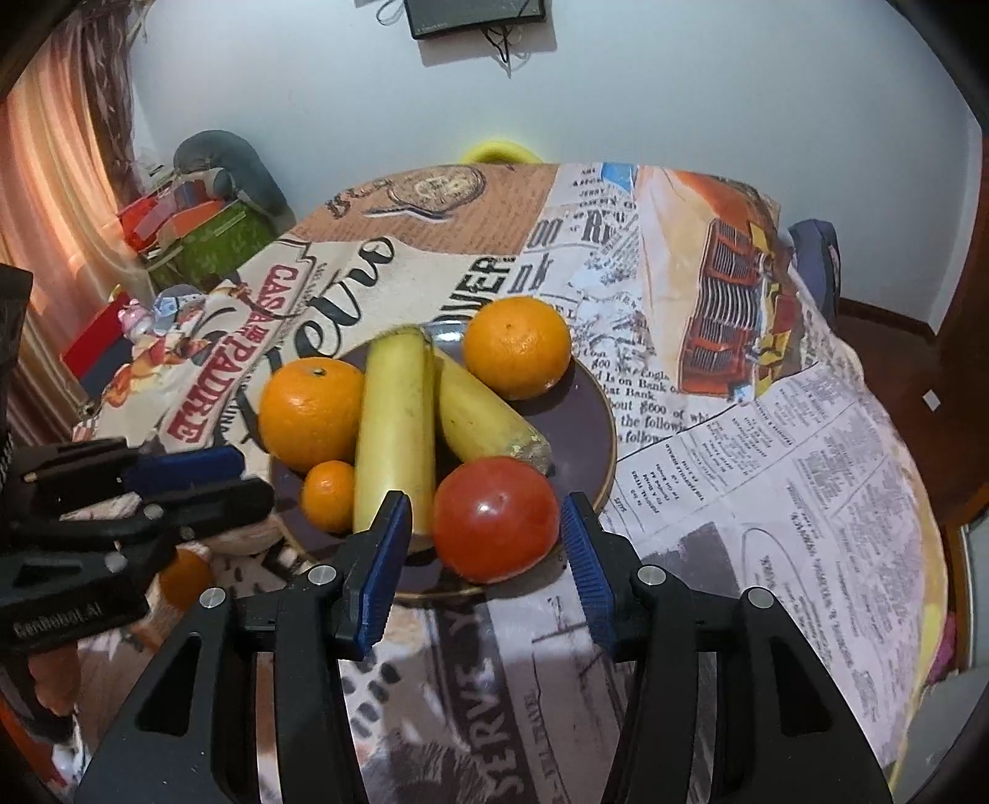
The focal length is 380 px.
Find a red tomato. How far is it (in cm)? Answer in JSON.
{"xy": [495, 520], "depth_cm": 12.4}
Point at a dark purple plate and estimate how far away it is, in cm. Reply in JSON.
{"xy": [594, 409], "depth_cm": 20.5}
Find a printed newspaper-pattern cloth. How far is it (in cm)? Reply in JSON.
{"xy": [773, 464], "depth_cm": 16.4}
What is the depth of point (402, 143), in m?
1.04
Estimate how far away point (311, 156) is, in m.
1.09
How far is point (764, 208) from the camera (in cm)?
36.1
